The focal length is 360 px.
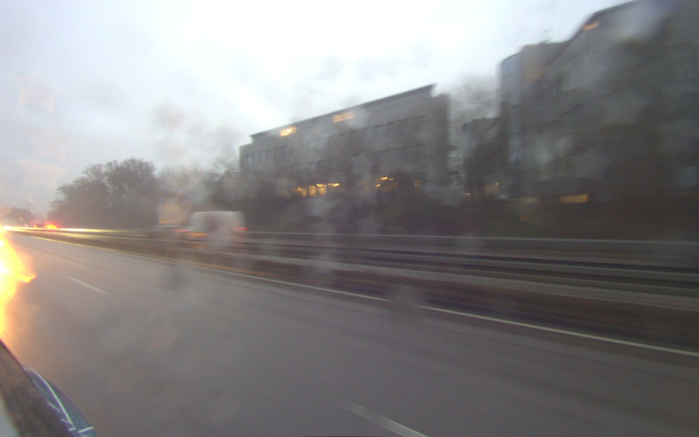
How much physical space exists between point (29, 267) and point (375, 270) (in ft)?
40.5

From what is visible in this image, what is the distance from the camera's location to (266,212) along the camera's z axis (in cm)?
4389

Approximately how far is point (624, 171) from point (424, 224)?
509 inches

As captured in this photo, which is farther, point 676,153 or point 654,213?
point 654,213

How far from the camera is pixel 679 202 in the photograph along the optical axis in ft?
73.0

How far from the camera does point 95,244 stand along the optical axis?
27.0 meters

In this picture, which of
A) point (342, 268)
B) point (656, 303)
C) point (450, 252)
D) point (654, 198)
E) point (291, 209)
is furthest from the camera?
point (291, 209)

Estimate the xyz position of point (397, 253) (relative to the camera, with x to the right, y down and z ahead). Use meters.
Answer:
(1.34, 0.88, 9.13)

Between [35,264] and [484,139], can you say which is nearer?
[35,264]

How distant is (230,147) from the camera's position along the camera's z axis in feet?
169

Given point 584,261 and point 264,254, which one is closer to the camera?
point 584,261

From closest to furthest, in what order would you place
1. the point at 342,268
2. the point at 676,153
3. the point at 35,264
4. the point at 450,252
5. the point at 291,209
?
the point at 450,252 → the point at 342,268 → the point at 35,264 → the point at 676,153 → the point at 291,209

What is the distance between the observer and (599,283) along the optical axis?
18.5 feet

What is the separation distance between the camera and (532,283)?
20.8 ft

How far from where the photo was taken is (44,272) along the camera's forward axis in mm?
11620

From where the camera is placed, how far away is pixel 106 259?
16.7m

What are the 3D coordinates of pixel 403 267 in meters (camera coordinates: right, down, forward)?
(1.31, 1.08, 8.07)

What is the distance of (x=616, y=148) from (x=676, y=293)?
2623cm

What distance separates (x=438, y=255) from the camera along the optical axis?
8242 mm

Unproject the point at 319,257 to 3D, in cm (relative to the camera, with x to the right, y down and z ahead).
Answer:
(-68, 107, 992)

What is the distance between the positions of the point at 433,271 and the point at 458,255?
618mm

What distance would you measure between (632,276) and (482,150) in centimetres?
2577

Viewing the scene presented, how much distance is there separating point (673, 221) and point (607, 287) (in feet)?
56.4
